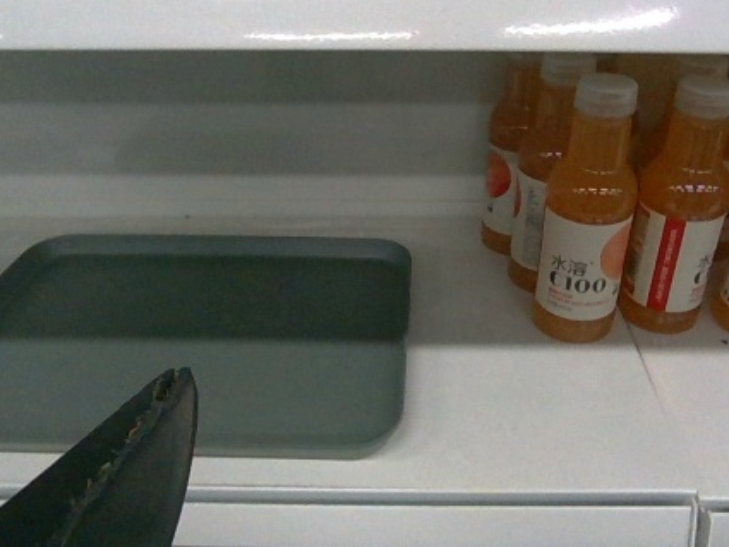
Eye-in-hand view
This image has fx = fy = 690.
I want to know how far the surface at 402,540 is from the camera. (Unit: millimeters)

407 mm.

Which is nearer in depth, the surface at 491,143 or the juice bottles located at 676,211?

The juice bottles located at 676,211.

need distance the juice bottles located at 676,211 to the surface at 402,540
(Unit: millimeters)

289 mm.

Report the depth value at the surface at 318,400. (Unit: millimeters)

470 mm.

How much extra depth does the surface at 475,328 have over the surface at 630,402, in millimeters?

73 mm.

depth from camera for the surface at 704,276
(Unit: millimeters)

506 mm.

Please report the distance between the lens and the surface at 475,138. (Unit: millimeters)

640 mm.

